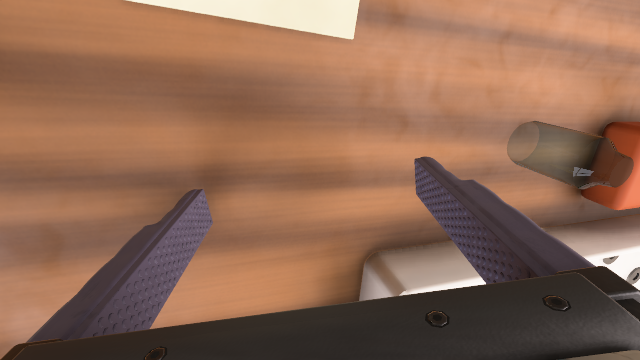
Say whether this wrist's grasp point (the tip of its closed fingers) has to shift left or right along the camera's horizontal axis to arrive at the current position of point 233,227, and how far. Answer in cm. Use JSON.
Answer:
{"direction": "left", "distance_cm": 5.5}

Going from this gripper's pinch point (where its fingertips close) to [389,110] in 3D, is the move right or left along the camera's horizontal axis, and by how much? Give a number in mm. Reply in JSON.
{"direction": "right", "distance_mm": 55}

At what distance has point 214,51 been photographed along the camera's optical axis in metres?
0.19

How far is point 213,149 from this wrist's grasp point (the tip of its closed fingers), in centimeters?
6.6

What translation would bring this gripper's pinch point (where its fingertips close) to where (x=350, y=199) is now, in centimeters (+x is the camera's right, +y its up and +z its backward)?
(2.9, -0.8, -5.0)

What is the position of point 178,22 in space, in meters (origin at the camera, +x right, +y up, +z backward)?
(-0.076, 0.084, -0.179)

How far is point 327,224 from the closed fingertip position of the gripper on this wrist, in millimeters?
59

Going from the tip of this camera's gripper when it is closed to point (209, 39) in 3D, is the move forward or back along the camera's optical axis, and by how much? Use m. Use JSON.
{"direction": "back", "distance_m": 0.021}

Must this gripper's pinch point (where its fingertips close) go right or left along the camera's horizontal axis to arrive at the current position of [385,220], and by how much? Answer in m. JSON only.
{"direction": "right", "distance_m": 0.059}

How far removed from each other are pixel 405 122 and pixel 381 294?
0.13 metres

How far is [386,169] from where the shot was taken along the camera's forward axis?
259mm

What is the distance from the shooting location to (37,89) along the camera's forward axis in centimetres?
17.0

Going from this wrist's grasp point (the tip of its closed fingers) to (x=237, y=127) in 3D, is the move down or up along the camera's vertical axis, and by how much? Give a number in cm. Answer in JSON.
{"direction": "up", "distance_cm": 4.0}

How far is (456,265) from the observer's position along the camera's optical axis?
26.9 cm

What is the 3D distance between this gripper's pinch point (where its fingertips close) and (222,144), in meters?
0.06

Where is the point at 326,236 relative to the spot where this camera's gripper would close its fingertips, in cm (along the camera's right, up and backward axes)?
(1.1, -3.7, -5.5)

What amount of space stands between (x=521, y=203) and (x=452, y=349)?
1.033 feet

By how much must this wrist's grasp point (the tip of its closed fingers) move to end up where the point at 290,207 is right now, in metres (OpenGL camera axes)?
(-0.016, -0.013, -0.035)

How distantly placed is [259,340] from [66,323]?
2.78 inches

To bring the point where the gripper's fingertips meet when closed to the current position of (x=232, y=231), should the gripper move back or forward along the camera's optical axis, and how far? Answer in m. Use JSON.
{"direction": "forward", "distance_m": 0.027}
